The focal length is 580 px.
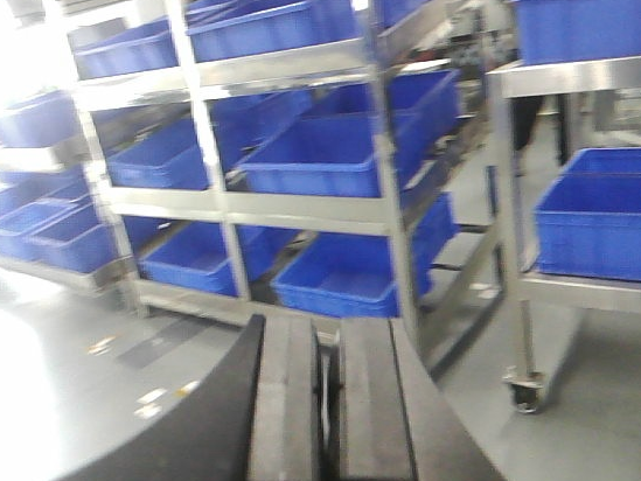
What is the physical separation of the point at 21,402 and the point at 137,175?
858 mm

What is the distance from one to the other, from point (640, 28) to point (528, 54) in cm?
20.5

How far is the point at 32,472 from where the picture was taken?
1.584 metres

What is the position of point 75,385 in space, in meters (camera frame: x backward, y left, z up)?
(-1.979, 0.837, -0.497)

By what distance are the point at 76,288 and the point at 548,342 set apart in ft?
6.084

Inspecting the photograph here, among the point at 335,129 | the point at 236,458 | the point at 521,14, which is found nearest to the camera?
the point at 236,458

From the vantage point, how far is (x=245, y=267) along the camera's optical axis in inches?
76.56

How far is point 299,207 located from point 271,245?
0.607 metres

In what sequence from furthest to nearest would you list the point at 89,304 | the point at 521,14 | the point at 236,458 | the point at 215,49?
the point at 89,304 → the point at 215,49 → the point at 521,14 → the point at 236,458

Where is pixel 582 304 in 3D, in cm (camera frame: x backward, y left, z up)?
(-132.7, -58.9, -14.3)

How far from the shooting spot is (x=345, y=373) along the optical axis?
3.76 inches

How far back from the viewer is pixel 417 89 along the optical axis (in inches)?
79.04

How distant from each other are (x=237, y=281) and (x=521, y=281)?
3.117 ft

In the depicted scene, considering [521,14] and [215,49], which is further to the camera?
[215,49]

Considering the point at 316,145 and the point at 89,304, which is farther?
the point at 89,304

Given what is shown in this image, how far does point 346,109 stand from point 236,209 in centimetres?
63.4

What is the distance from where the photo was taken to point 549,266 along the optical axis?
141.3cm

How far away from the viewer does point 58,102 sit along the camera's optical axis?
2.232 m

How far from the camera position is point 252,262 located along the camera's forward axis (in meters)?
2.132

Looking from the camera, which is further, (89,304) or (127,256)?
(89,304)

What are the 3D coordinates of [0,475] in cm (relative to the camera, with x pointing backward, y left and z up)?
(-158.9, 87.7, -64.5)

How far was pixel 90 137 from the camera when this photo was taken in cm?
216.8

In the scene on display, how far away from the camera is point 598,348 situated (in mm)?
1733
